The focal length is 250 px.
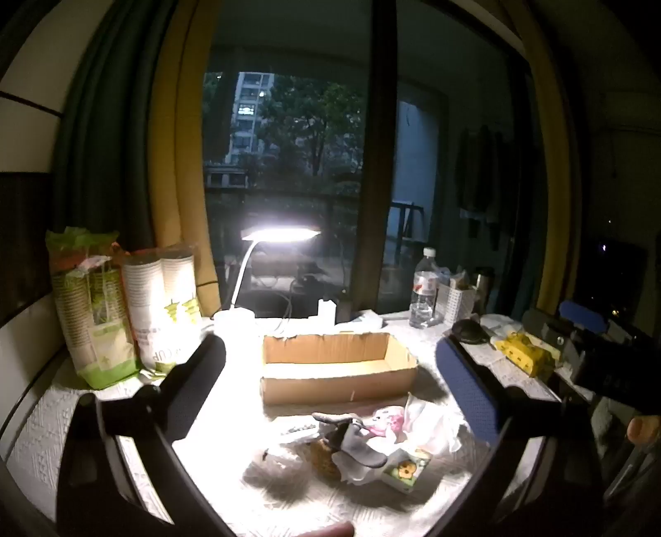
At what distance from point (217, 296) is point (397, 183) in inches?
24.09

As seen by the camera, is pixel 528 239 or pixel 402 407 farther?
pixel 528 239

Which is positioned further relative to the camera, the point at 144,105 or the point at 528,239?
the point at 528,239

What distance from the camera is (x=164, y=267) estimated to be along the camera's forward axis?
36.6cm

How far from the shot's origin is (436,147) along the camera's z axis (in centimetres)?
76.0

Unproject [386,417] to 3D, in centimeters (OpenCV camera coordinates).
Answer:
(8.1, 21.4, 30.8)

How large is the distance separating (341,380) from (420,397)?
6.51 inches

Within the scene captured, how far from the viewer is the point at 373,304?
2.598ft

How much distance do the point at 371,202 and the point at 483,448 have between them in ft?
2.153

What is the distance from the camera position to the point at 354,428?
0.264 m

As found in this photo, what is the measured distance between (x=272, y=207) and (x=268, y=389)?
482mm

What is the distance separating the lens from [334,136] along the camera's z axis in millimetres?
674

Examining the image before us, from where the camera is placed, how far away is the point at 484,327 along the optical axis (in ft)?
2.057

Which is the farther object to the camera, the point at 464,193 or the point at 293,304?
the point at 464,193

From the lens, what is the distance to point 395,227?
2.540 ft

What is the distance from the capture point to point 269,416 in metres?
0.329

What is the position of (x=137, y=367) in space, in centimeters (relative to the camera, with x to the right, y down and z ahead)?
(-34.6, 18.4, 33.3)
